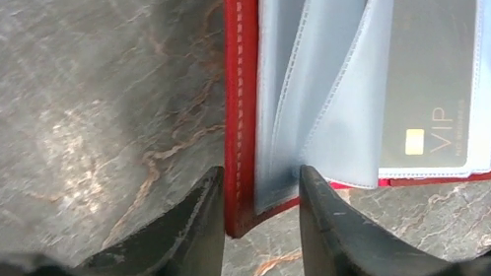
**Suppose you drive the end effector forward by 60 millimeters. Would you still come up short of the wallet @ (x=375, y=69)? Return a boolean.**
false

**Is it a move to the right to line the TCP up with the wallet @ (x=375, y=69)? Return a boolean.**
true

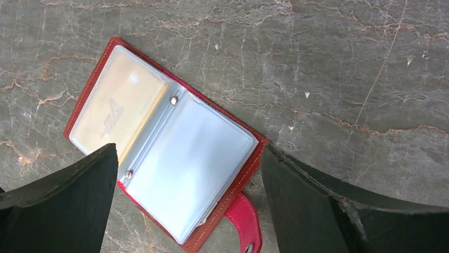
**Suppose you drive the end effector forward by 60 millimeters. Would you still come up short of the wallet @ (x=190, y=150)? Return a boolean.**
false

